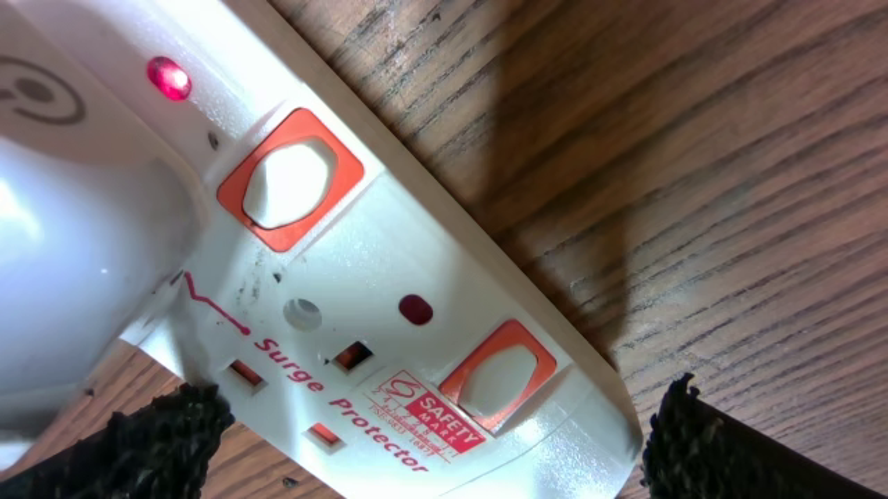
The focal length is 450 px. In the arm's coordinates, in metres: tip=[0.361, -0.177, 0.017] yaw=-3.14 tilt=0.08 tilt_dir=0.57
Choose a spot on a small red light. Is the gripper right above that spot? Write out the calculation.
Small red light: pixel (168, 75)
Where the gripper would land: (439, 413)
Offset right in the image ≈ -0.042 m
Offset up in the image ≈ 0.066 m
Image right, in the arm's axes = (cos(yaw), sin(yaw)) = (cos(-3.14), sin(-3.14)) = (-1.000, -0.002)
Image up, in the arm's axes = (-sin(yaw), cos(yaw)) = (0.002, -1.000)
Move = offset right * image right + offset up * image up = -0.042 * (-1.000, -0.002) + 0.066 * (0.002, -1.000) = (0.042, -0.066) m
Target = tip + move = (0.361, -0.177) + (0.042, -0.066) = (0.403, -0.243) m
Length of the move = sqrt(0.042^2 + (-0.066)^2) = 0.078 m
Lined up (within 0.02 m)? 0.078 >= 0.02, so no
